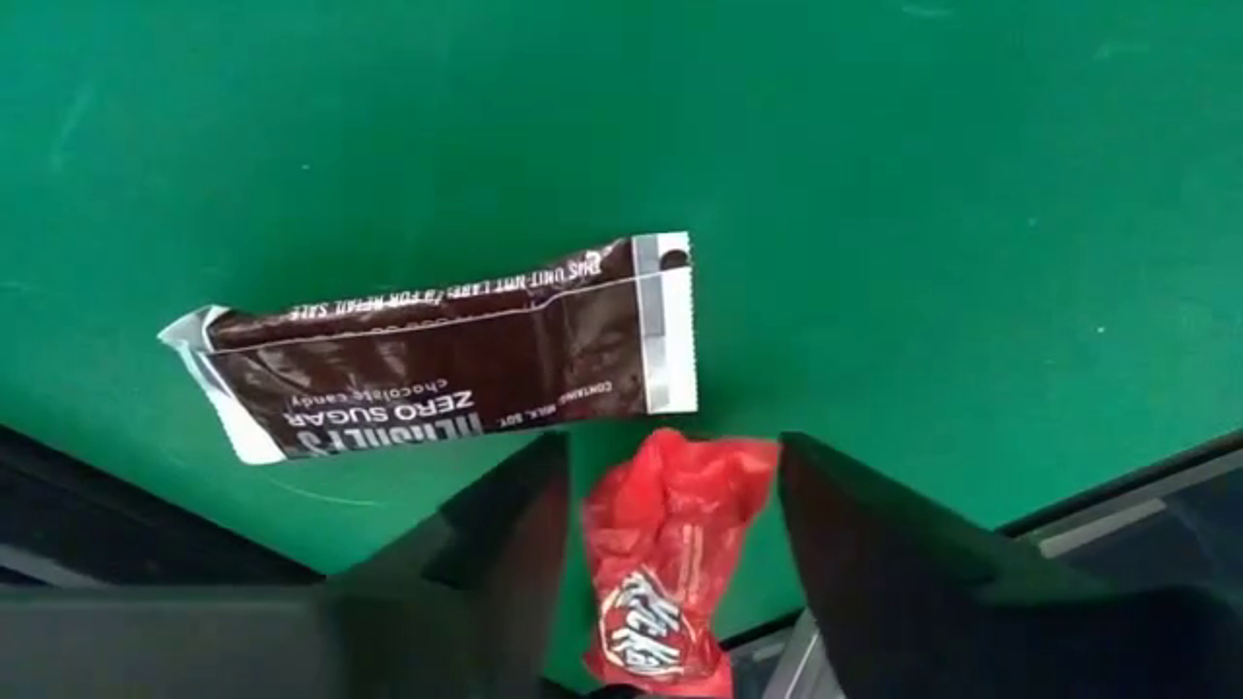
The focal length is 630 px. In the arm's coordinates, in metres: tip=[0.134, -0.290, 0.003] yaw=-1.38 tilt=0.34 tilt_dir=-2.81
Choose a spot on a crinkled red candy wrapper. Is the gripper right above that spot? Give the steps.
Crinkled red candy wrapper: at (669, 554)
Where the gripper would land: (683, 464)
Offset right in the image: about -0.003 m
Offset up in the image: about -0.007 m
Image right, in the arm's axes = (cos(yaw), sin(yaw)) = (cos(-1.38), sin(-1.38)) = (0.190, -0.982)
Image up, in the arm's axes = (-sin(yaw), cos(yaw)) = (0.982, 0.190)
Move = offset right * image right + offset up * image up = -0.003 * (0.190, -0.982) + (-0.007) * (0.982, 0.190) = (-0.007, 0.002) m
Goal = tip + move = (0.134, -0.290) + (-0.007, 0.002) = (0.127, -0.288) m
Length of the move = sqrt((-0.007)^2 + 0.002^2) = 0.007 m
Lined up (within 0.02 m)? 0.007 < 0.02, so yes
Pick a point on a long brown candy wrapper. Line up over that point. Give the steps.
Long brown candy wrapper: at (447, 350)
Where the gripper would land: (683, 464)
Offset right in the image: about -0.037 m
Offset up in the image: about 0.025 m
Image right, in the arm's axes = (cos(yaw), sin(yaw)) = (cos(-1.38), sin(-1.38)) = (0.190, -0.982)
Image up, in the arm's axes = (-sin(yaw), cos(yaw)) = (0.982, 0.190)
Move = offset right * image right + offset up * image up = -0.037 * (0.190, -0.982) + 0.025 * (0.982, 0.190) = (0.018, 0.041) m
Goal = tip + move = (0.134, -0.290) + (0.018, 0.041) = (0.152, -0.249) m
Length of the move = sqrt(0.018^2 + 0.041^2) = 0.045 m
Lined up already (within 0.02 m)? 0.045 >= 0.02, so no
